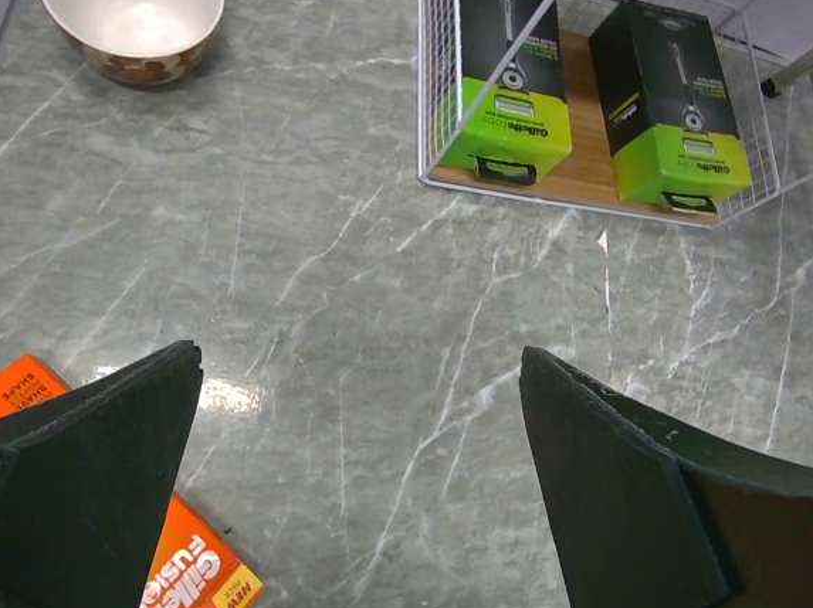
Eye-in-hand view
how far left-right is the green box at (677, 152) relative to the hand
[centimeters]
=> right by 25.2 cm
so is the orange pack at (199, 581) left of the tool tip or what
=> yep
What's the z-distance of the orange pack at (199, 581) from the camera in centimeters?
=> ~31.6 cm
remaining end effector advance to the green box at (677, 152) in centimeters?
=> ~30.9 cm
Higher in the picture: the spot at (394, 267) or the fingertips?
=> the spot at (394, 267)
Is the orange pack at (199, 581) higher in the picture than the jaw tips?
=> nope
